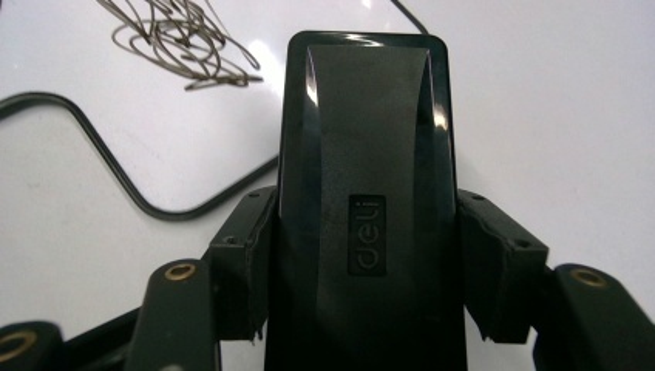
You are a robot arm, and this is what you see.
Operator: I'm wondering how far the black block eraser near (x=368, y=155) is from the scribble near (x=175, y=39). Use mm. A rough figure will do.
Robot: 122
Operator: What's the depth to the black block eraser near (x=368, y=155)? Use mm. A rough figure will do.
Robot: 82
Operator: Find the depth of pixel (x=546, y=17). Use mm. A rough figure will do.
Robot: 192
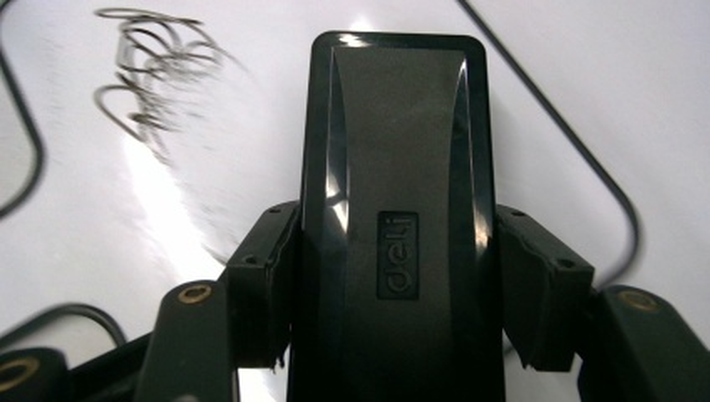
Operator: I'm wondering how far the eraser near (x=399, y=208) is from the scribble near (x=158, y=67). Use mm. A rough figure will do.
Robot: 109
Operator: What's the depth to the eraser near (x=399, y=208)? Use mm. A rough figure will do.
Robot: 80
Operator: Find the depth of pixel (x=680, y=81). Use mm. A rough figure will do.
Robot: 128
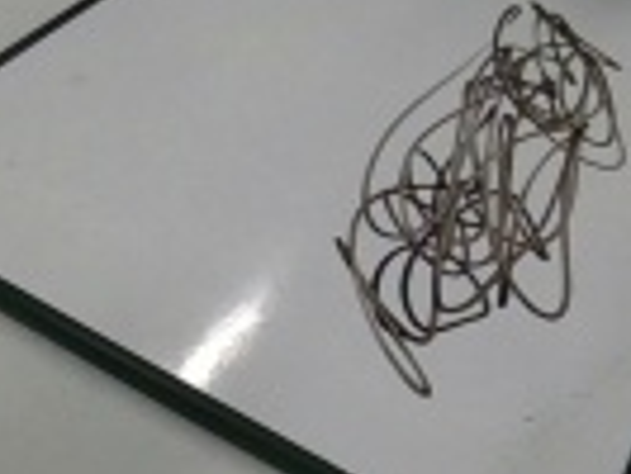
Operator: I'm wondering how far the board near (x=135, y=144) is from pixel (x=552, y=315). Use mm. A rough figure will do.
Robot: 93
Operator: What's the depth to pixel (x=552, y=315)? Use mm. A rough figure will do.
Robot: 200
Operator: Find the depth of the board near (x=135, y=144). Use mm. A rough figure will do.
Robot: 219
